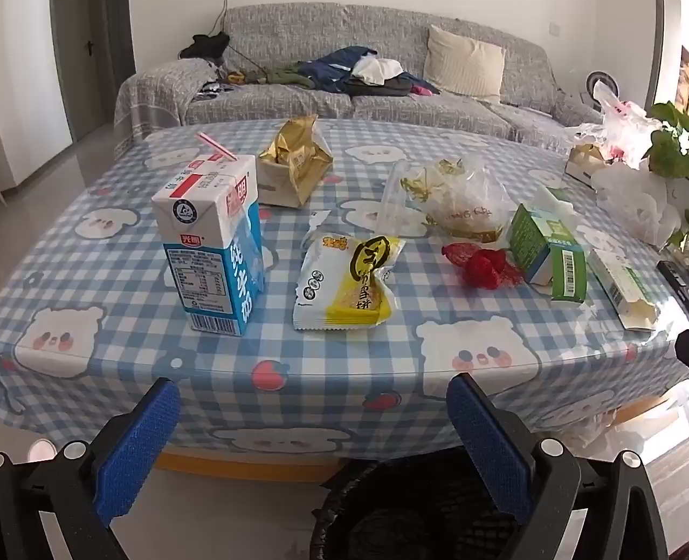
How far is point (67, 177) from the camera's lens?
170.4cm

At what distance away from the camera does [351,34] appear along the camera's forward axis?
53.63 inches

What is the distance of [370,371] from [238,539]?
50.6 cm

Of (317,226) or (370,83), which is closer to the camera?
(317,226)

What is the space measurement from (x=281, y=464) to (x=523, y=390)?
0.34 metres

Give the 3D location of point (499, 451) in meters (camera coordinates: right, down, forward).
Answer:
(0.041, 0.043, 0.070)

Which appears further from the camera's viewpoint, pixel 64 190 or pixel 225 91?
pixel 64 190

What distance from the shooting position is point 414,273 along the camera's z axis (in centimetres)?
28.7

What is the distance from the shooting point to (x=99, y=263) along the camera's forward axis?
0.881 feet

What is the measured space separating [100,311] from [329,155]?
35.1 cm

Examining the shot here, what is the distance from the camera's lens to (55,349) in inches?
7.39

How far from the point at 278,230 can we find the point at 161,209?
0.556 ft

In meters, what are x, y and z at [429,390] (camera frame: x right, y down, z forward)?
(0.060, 0.075, 0.215)

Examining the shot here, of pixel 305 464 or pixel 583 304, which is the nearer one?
pixel 583 304

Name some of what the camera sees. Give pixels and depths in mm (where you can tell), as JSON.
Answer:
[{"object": "green box", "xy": [549, 252], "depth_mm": 262}, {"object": "yellow snack wrapper", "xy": [346, 285], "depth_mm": 259}, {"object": "grey sofa", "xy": [283, 106], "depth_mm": 1046}, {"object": "torn white-and-green box", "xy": [624, 287]}, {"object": "black bin", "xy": [411, 546], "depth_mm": 428}, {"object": "blue-and-white milk carton", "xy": [212, 244], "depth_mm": 169}]

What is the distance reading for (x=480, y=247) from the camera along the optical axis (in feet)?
1.02

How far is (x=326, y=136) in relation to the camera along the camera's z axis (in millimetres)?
552

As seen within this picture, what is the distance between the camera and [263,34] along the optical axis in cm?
132.1
